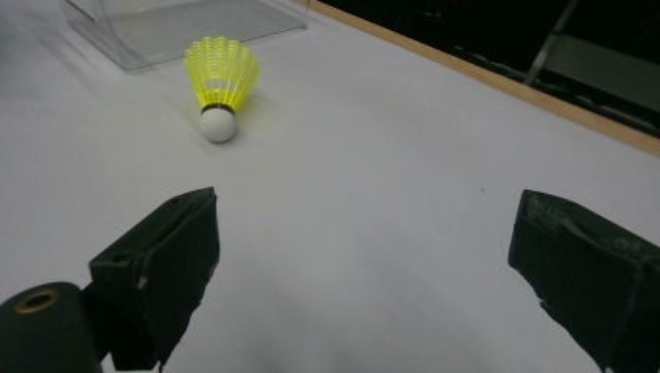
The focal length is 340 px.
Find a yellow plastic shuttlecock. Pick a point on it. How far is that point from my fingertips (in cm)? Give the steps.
Where the fingertips would meet: pixel (356, 205), depth ~ 11.2 cm
Yellow plastic shuttlecock: pixel (221, 62), depth ~ 27.6 cm
Forward = object depth - fingertip depth = 27.6 - 11.2 = 16.4 cm
Right of the fingertips ~ -9.7 cm
Down from the fingertips ~ -10.7 cm
Straight-line distance = sqrt(forward**2 + right**2 + down**2) = sqrt(16.4**2 + (-9.7)**2 + (-10.7)**2) = 21.9 cm
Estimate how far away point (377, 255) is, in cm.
21.5
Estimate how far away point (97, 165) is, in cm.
24.0
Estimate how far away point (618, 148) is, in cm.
34.3
